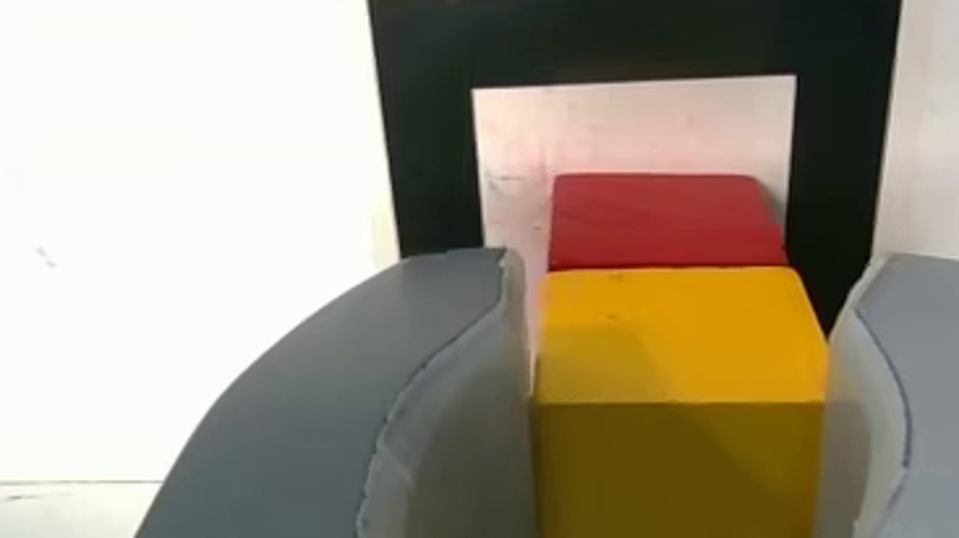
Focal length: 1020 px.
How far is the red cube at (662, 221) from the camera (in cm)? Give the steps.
Physical size ≈ 3.9 cm
Endpoints: (552, 221), (777, 221)
Size in the image = 777 − 552 = 225 px
Depth = focal length × physical size / size in the image = 1020 × 3.9 / 225 = 17.7 cm
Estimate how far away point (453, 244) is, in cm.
21.2
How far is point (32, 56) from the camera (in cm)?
19.6
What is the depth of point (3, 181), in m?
0.209
